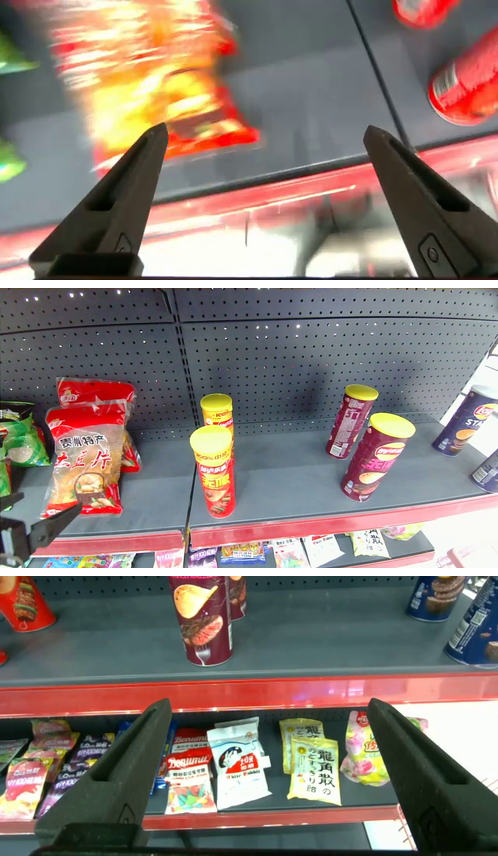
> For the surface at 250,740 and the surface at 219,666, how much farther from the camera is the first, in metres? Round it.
0.38
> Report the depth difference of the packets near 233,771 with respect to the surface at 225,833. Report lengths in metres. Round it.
-0.31
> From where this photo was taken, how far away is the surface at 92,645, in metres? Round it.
0.40
